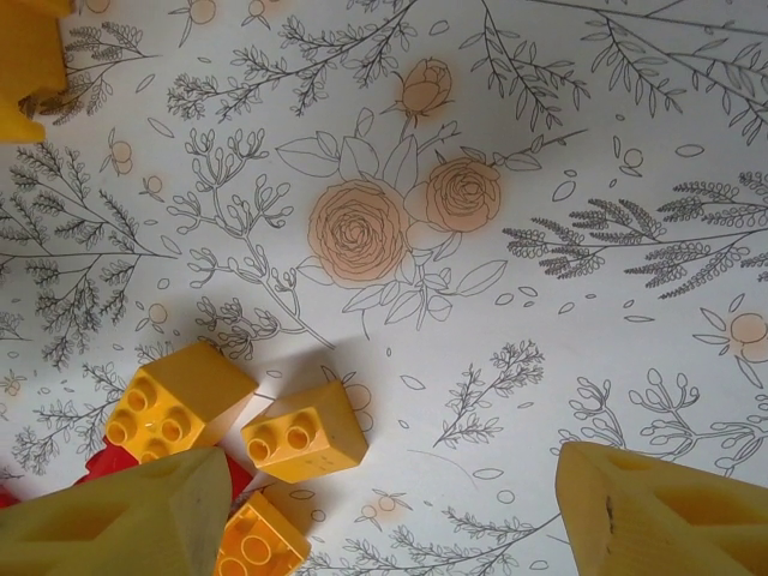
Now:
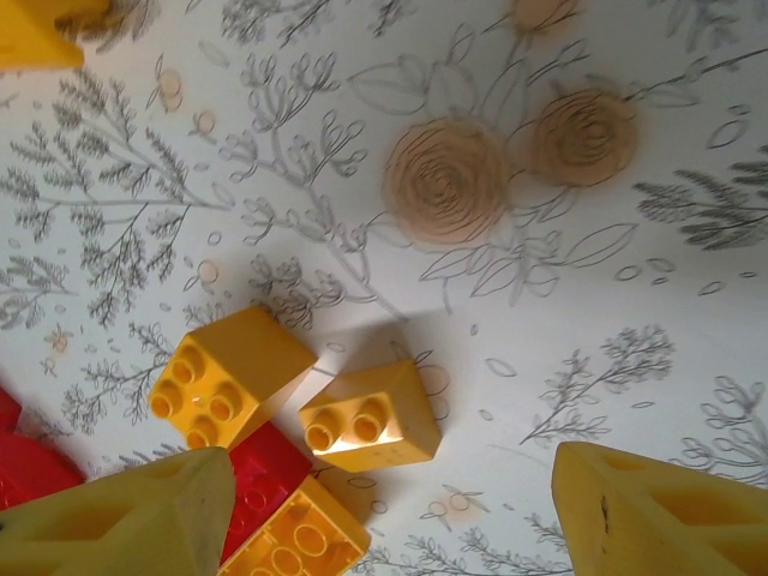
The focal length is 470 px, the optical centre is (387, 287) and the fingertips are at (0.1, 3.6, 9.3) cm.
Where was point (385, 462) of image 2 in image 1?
[318, 470]
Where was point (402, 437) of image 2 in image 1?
[329, 444]
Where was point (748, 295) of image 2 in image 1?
[592, 312]
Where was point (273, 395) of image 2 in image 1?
[218, 417]
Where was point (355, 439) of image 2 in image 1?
[289, 450]
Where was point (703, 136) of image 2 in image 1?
[548, 192]
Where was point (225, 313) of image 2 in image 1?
[174, 349]
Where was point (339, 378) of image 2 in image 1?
[278, 401]
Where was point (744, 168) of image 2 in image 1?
[578, 216]
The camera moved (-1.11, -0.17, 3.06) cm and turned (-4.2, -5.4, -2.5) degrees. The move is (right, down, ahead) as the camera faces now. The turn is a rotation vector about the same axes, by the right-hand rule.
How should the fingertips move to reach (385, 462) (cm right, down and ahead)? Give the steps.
In image 1: (318, 470)
Lens distortion: small
Without the rotation = (318, 470) rotated by (4.2, 5.4, 2.5) degrees = (357, 428)
Shift in y = 428 - 462 = -34 px
Pixels from centre = 428 - 287 = 141 px
Depth = (focal length * move down - pixels from centre * move ahead) / shift = (470 * (-0.17) - 141 * 3.06) / (-34) = (-79.9 - 431.46) / (-34) = -511.36 / (-34) = 15.0 cm
Right of the camera = (x - centre x) * depth / focal length = (385 - 387) * 15.0 / 470 = -0.1 cm
Down from the camera = (y - centre y) * depth / focal length = (462 - 287) * 15.0 / 470 = 5.6 cm
From the fingertips = (right, down, depth) - fingertips = (-0.1, 5.6, 15.0) - (0.1, 3.6, 9.3) = (-0.2, 2.0, 5.7) cm
If I closed now, would that point be between the fingertips? no
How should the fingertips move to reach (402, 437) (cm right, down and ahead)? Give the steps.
In image 1: (329, 444)
Lens distortion: small
Without the rotation = (329, 444) rotated by (4.2, 5.4, 2.5) degrees = (368, 404)
Shift in x = 368 - 402 = -34 px
Pixels from centre = 368 - 387 = -19 px
Depth = (focal length * move right - pixels from centre * move ahead) / shift = (470 * (-1.11) - (-19) * 3.06) / (-34) = (-521.7 - (-58.14)) / (-34) = -463.56 / (-34) = 13.6 cm
Right of the camera = (x - centre x) * depth / focal length = (402 - 387) * 13.6 / 470 = 0.4 cm
Down from the camera = (y - centre y) * depth / focal length = (437 - 287) * 13.6 / 470 = 4.3 cm
From the fingertips = (right, down, depth) - fingertips = (0.4, 4.3, 13.6) - (0.1, 3.6, 9.3) = (0.3, 0.7, 4.3) cm
If I closed now, would that point be between the fingertips? no
